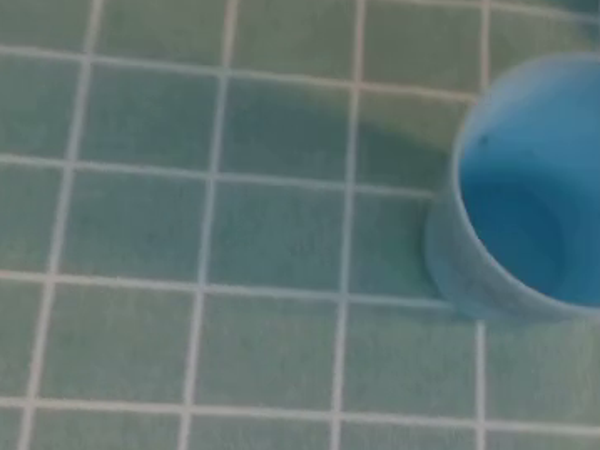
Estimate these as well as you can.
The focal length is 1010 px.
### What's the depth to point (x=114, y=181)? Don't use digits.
Fourteen inches

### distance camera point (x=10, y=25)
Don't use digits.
Fourteen inches

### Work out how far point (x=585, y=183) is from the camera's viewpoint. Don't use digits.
Thirteen inches

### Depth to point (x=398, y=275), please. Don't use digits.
Fourteen inches

